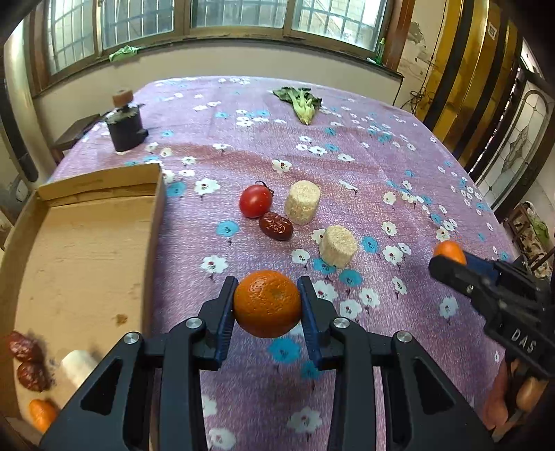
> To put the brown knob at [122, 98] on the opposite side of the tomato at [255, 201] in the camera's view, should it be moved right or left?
Right.
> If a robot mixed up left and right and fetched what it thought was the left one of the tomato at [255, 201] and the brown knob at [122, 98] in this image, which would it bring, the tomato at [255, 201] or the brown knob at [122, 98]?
The tomato.
